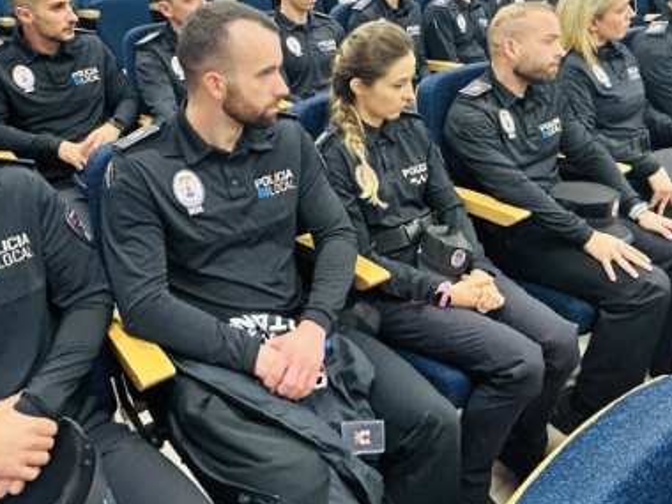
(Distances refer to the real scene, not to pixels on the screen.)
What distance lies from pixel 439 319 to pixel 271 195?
51 centimetres

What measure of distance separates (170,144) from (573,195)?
121 cm

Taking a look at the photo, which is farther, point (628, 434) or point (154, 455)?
point (154, 455)

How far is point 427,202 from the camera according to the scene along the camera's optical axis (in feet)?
5.65

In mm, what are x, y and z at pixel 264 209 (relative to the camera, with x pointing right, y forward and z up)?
(-165, 1361, 100)

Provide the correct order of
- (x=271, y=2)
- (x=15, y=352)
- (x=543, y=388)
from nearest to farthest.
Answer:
1. (x=15, y=352)
2. (x=543, y=388)
3. (x=271, y=2)

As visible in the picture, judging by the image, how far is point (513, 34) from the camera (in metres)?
1.78

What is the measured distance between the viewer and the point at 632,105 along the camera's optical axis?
2.22 metres

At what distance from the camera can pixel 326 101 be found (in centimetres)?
179

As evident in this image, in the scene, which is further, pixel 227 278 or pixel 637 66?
pixel 637 66

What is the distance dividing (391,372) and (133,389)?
0.57 m

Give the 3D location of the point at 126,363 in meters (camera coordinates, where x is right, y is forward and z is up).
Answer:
(-0.40, 1.14, -0.21)

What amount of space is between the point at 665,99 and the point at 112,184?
2.24 meters

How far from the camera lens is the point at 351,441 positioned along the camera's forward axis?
1177 millimetres

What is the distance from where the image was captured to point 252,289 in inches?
53.4

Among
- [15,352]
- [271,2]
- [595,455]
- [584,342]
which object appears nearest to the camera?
[595,455]

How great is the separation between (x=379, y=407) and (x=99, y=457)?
0.55 metres

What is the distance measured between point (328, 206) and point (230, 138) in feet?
0.95

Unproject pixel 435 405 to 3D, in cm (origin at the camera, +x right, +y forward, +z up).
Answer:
(20, 128, -31)

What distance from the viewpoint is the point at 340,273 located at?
138cm

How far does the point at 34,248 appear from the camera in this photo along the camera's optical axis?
1.11m

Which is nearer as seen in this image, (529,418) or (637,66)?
(529,418)

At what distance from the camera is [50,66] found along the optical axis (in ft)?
6.86
